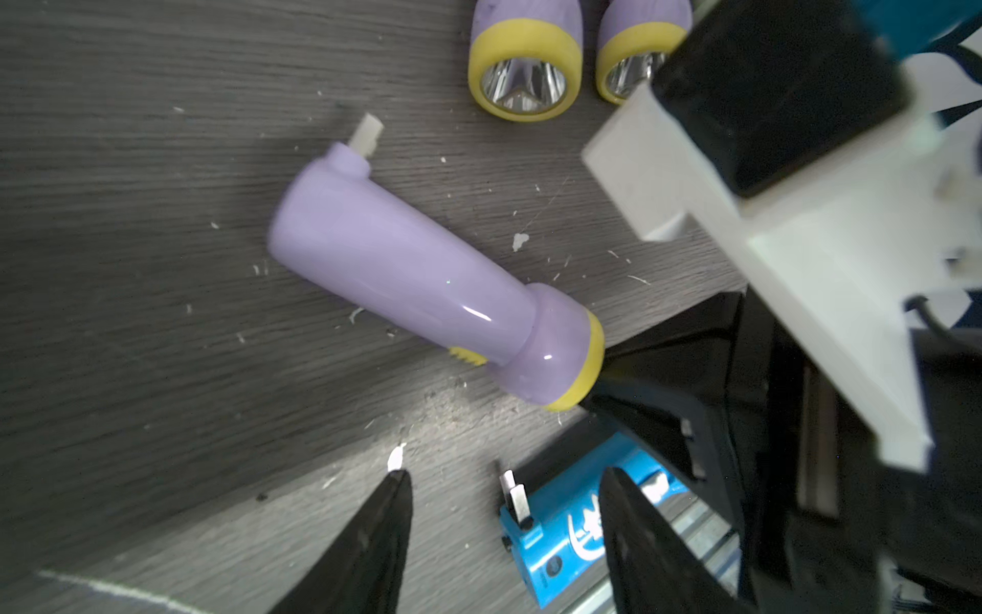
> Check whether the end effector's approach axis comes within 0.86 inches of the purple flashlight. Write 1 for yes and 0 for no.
0
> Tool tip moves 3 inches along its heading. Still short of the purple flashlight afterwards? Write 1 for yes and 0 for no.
0
